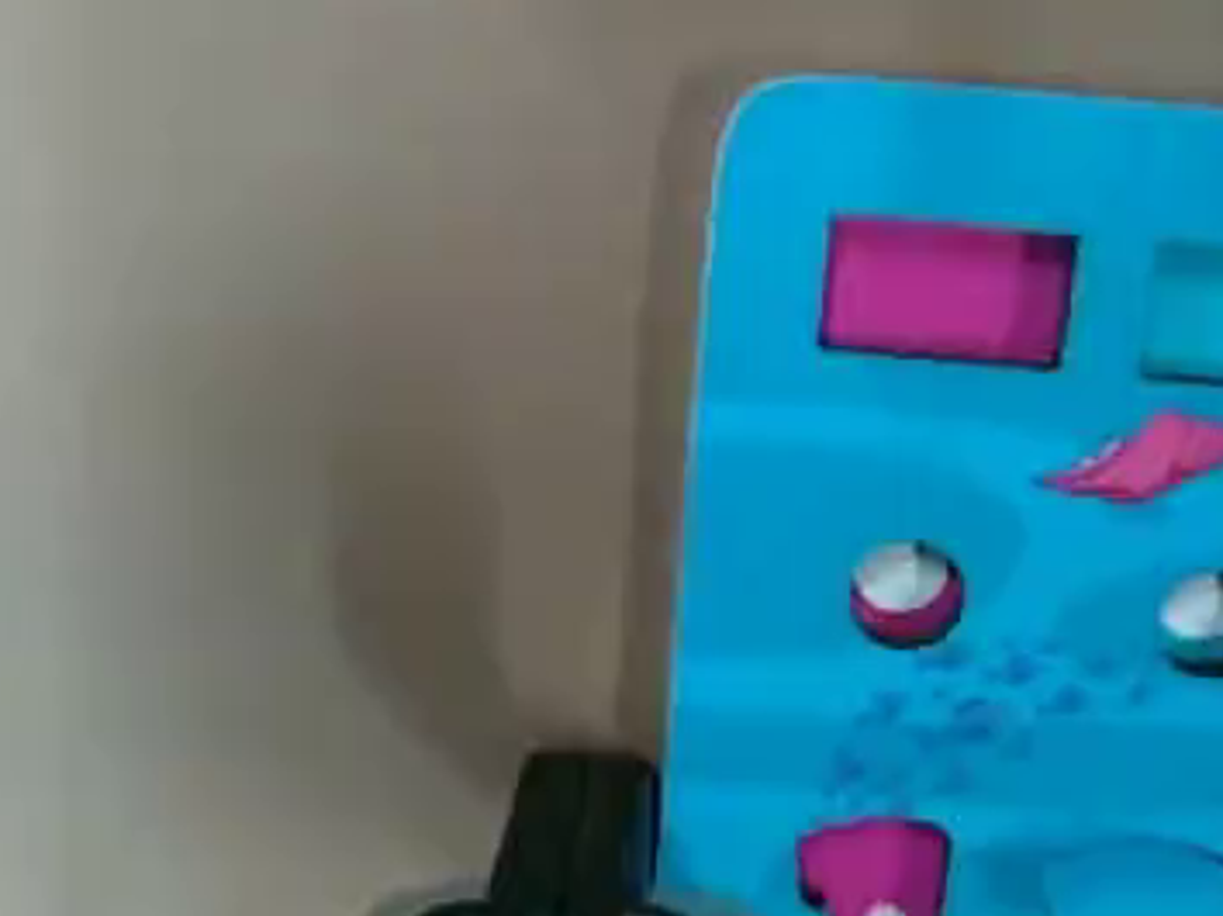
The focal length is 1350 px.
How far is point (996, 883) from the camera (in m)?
0.147
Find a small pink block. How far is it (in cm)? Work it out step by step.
Location: (913, 288)
Edges: (825, 279), (1070, 302)
Size in pixels = sqrt((1070 - 825)**2 + (302 - 279)**2) = 246 px
Physical size ~ 2.4 cm
Distance from the camera = focal length * physical size / size in pixels = 1350 * 2.4 / 246 = 13.2 cm
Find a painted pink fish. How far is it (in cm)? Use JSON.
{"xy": [1145, 461], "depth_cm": 13.6}
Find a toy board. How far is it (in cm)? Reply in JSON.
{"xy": [1221, 617], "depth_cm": 14.2}
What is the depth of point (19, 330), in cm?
14.5
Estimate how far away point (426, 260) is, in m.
0.141
